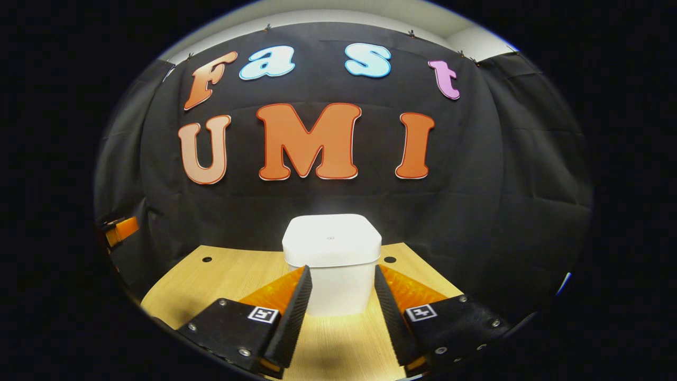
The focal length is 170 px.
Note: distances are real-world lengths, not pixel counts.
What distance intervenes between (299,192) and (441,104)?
704 mm

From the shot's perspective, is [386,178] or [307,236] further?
[386,178]

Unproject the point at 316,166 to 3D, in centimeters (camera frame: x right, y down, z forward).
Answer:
(-7.5, -10.7, 55.1)

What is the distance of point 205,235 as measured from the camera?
56.6 cm

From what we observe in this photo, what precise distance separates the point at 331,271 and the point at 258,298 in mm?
217

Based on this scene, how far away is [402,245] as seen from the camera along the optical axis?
0.72 meters

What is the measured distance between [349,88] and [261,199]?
545 mm

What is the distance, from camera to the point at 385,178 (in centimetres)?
59.6

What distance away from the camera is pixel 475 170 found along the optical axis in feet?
1.82

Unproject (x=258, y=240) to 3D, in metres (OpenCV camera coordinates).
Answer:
(-0.334, 0.215, 0.629)

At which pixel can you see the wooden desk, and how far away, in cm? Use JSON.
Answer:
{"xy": [211, 280], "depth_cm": 39.6}

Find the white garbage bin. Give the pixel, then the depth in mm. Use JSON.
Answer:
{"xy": [332, 259], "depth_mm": 273}

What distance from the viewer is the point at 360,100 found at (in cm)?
49.2

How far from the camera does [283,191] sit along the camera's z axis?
0.57 meters

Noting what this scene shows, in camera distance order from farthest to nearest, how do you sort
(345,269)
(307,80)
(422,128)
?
(422,128)
(307,80)
(345,269)

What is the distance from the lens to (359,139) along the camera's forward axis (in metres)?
0.54

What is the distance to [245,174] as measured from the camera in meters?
0.53

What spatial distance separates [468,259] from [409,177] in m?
0.56

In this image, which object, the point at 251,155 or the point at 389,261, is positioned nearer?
the point at 251,155
